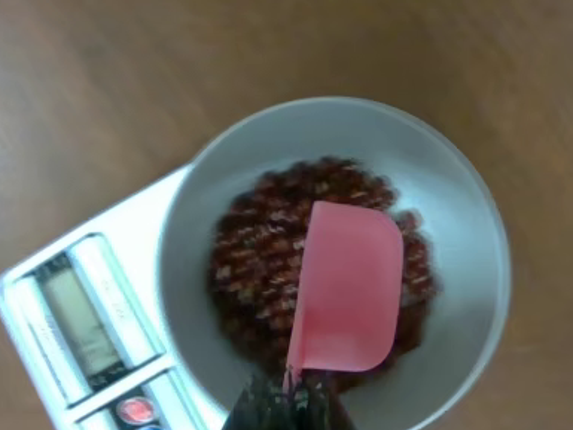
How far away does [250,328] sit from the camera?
195 mm

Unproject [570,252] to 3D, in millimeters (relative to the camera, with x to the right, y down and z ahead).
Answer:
(148, 19, 247)

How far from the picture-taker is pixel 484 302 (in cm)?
16.7

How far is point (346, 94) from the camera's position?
10.43 inches

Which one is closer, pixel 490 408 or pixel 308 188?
pixel 308 188

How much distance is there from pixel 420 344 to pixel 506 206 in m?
0.10

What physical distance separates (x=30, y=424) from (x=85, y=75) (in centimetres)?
18.6

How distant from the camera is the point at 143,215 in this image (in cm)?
23.2

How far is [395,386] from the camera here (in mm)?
182

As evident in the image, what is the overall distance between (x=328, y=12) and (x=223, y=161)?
140 mm

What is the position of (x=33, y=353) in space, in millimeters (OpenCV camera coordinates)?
(-121, 67, 232)

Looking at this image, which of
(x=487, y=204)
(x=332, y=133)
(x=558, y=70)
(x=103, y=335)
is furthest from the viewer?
(x=558, y=70)

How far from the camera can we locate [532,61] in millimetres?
265

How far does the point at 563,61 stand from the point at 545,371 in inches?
6.59

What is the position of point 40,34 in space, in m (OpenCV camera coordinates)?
(-0.139, -0.102, 0.277)

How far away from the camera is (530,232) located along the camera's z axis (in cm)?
24.9

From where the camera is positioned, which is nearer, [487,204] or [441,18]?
[487,204]

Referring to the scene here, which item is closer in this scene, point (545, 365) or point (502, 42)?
point (545, 365)

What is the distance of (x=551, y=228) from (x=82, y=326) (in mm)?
241

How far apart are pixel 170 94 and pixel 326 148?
11.1 cm

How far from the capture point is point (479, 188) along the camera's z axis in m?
0.17

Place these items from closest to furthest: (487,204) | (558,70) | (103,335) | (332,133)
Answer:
(487,204), (332,133), (103,335), (558,70)

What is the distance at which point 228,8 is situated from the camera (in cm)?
27.5
